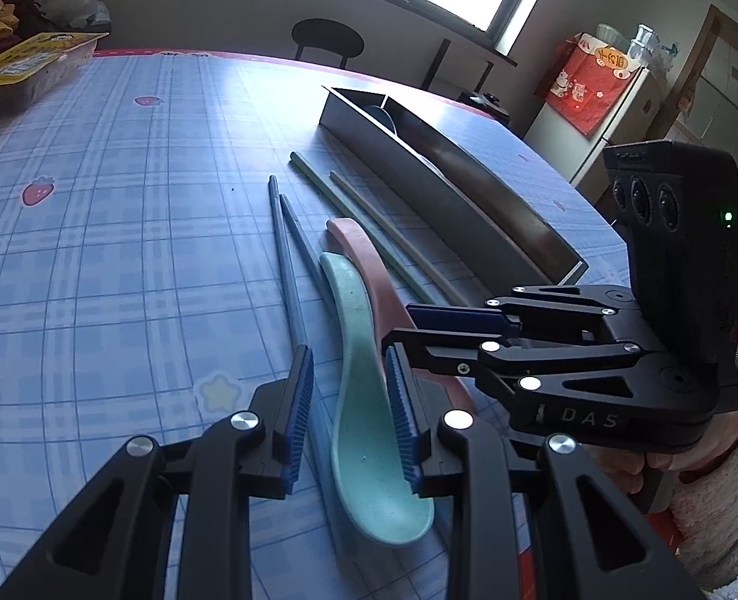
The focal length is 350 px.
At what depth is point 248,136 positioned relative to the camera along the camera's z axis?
0.828 feet

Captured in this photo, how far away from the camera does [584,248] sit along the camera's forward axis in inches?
15.72

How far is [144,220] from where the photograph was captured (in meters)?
0.16

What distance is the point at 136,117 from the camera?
8.39 inches

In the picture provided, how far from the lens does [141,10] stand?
0.60 meters

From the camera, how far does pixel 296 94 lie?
0.35 metres

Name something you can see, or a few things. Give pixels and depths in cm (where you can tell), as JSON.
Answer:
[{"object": "black stool", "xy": [327, 39], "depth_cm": 88.4}, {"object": "mint green spoon", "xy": [370, 417], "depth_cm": 13.8}, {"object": "food tray", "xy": [35, 62]}]

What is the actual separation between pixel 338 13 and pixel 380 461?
1.38 metres

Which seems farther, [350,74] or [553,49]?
[553,49]

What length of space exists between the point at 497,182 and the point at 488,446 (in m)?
0.28

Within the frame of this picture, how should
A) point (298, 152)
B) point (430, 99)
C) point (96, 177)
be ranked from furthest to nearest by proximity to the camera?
point (430, 99) → point (298, 152) → point (96, 177)

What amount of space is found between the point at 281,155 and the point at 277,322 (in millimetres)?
157

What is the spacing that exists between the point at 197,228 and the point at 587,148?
196.8 cm

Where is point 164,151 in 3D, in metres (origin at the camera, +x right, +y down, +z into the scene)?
(-0.146, -0.104, 0.201)

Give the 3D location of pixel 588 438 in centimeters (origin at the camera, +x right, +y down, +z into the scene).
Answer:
(6.9, 4.5, 8.7)

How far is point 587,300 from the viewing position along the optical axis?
16.2 centimetres

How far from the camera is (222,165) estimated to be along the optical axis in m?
0.21

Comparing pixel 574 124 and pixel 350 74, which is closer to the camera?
pixel 350 74
